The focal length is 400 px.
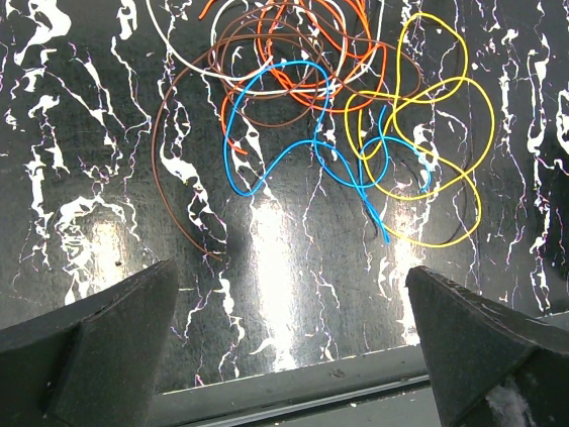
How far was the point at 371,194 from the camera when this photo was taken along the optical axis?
1.142 feet

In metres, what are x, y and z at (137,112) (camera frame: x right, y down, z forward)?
(-0.111, -0.077, 0.304)

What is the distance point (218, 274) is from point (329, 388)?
0.144m

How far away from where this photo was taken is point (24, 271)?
11.30 inches

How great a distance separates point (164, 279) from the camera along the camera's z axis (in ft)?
0.430

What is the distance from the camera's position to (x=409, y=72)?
35.6 centimetres

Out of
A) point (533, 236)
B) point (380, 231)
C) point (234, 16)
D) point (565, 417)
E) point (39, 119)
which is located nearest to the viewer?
point (565, 417)

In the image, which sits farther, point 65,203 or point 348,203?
point 348,203

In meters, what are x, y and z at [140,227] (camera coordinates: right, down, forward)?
(-0.109, 0.011, 0.305)

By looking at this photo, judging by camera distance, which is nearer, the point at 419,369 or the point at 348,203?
the point at 348,203

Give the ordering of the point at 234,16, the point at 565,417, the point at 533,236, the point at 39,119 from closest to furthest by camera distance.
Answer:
the point at 565,417 < the point at 39,119 < the point at 234,16 < the point at 533,236

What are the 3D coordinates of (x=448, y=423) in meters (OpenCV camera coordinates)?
(0.047, 0.061, 0.110)

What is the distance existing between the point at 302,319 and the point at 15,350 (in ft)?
0.933

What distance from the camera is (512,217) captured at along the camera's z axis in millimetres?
383

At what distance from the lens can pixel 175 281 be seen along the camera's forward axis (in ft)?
0.474

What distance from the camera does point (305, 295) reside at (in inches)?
13.17

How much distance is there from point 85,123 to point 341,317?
0.839ft

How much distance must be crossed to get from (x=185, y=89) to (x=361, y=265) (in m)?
0.207

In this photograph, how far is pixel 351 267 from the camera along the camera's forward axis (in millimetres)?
344

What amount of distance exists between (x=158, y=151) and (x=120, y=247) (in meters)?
0.078

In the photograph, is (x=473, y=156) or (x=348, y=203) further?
(x=473, y=156)

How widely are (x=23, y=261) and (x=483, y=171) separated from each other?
0.398m

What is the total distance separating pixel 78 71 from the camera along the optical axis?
0.967ft
